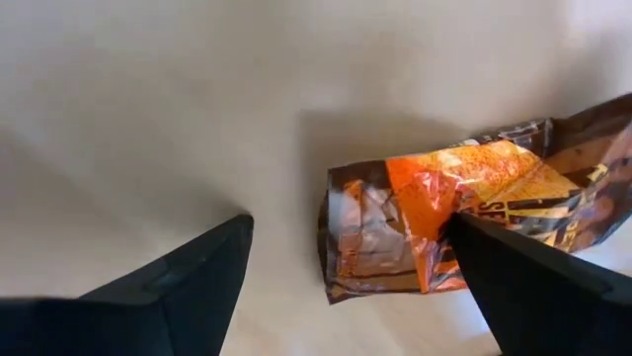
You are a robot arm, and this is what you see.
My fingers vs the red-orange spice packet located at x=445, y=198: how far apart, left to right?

Maybe 3.0 cm to the right.

